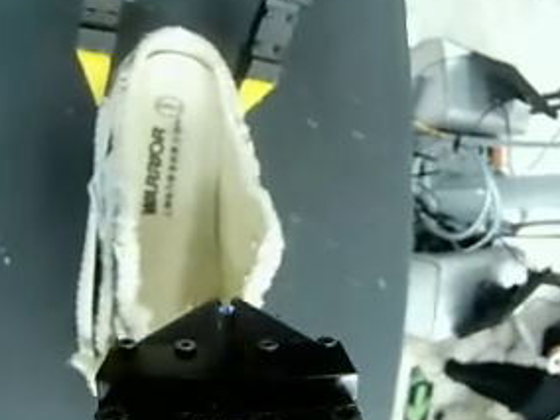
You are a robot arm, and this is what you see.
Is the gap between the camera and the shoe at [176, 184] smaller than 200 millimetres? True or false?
False.

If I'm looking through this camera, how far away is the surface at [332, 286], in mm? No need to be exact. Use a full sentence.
By my estimate, the surface at [332, 286] is 333 millimetres from the camera.

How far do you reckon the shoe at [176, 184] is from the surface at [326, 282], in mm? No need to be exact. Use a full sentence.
The distance separating the shoe at [176, 184] and the surface at [326, 282] is roughly 154 millimetres.

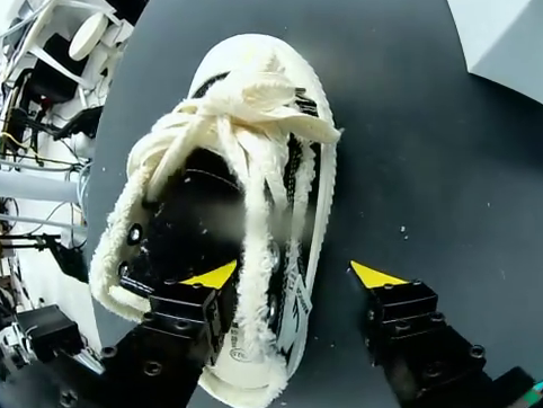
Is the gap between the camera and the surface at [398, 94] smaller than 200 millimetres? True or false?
True.

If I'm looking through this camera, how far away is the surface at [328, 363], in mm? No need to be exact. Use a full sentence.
By my estimate, the surface at [328, 363] is 157 millimetres from the camera.

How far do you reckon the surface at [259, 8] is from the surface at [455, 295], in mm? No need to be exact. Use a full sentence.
The distance separating the surface at [259, 8] and the surface at [455, 295] is roughly 310 millimetres.

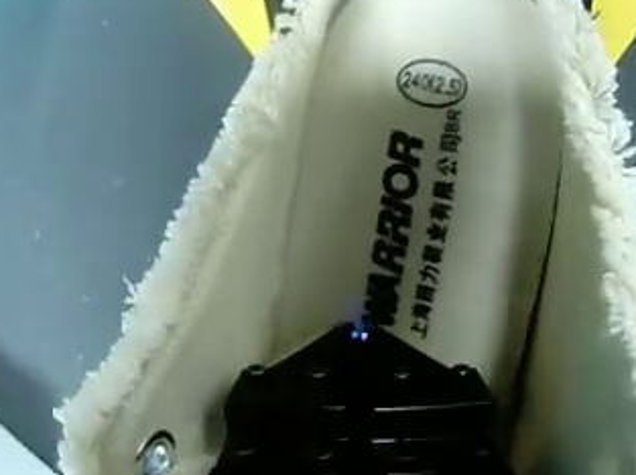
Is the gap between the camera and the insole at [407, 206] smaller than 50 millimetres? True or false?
False.

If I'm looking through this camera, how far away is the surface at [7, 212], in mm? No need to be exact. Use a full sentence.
By my estimate, the surface at [7, 212] is 220 millimetres from the camera.

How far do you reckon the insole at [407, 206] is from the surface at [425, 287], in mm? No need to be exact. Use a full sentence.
The distance separating the insole at [407, 206] and the surface at [425, 287] is roughly 19 millimetres.

